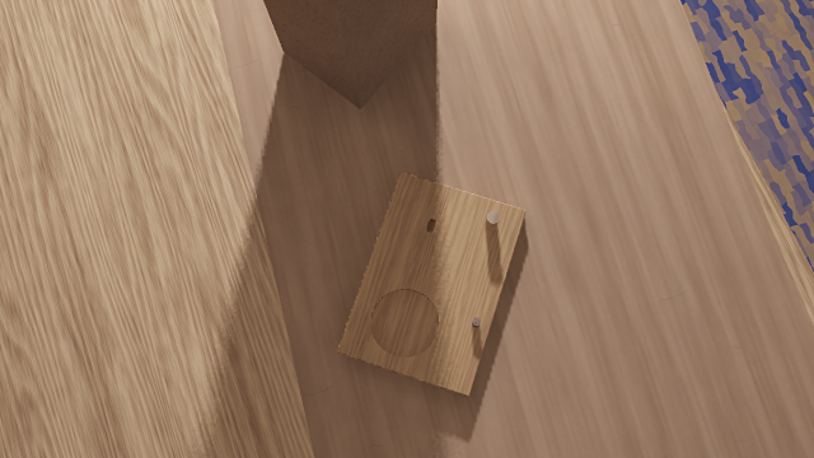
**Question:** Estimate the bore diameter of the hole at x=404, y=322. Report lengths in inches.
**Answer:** 1.6 inches

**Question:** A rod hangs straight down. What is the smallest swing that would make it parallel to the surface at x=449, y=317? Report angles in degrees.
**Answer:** 90 deg

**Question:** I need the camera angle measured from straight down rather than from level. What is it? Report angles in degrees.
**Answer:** 15 deg

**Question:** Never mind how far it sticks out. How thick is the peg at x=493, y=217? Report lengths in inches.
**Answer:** 0.3 inches

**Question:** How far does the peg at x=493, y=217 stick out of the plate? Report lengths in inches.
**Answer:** 0.6 inches

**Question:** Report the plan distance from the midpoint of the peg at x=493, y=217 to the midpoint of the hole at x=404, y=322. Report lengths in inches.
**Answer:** 3.1 inches

